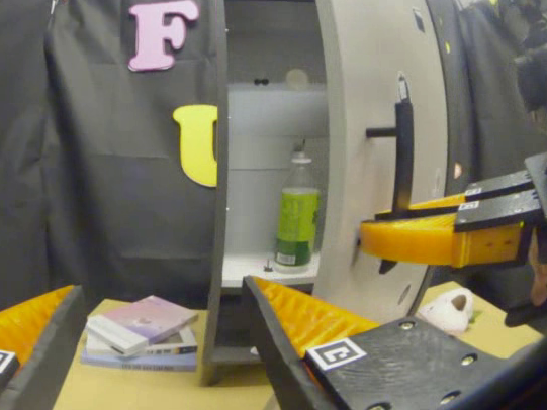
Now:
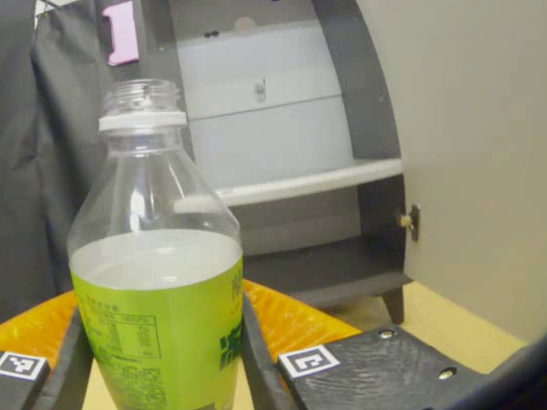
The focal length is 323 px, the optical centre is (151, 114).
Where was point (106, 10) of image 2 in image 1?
[134, 8]
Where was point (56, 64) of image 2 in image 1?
[71, 58]
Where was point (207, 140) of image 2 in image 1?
[238, 193]
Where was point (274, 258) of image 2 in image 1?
hidden
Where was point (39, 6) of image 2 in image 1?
out of view
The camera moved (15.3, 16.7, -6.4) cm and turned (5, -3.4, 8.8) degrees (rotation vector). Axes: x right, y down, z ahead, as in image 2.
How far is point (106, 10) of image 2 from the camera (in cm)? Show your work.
In image 1: (134, 8)
Lens distortion: too large to triangulate
Estimated depth ≈ 149.0 cm
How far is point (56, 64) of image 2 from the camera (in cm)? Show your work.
In image 1: (71, 58)
Lens distortion: too large to triangulate
Estimated depth ≈ 144.1 cm
